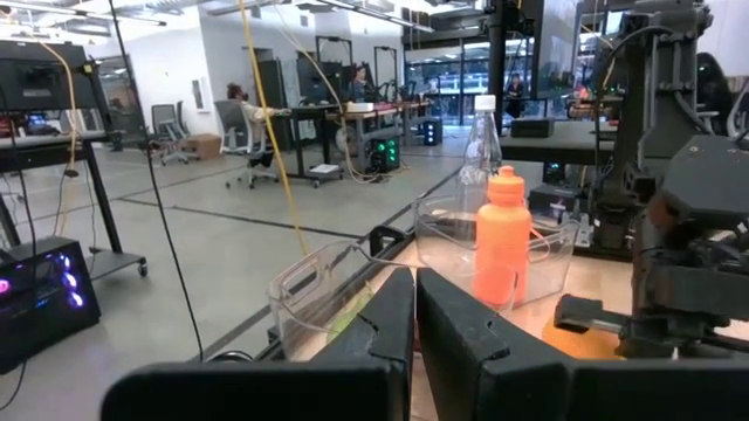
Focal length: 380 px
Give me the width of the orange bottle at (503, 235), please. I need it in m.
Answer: 0.067 m.
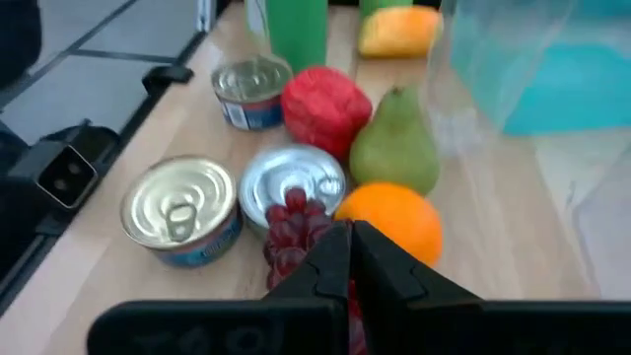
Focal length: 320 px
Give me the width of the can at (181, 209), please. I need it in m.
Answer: 0.085 m.
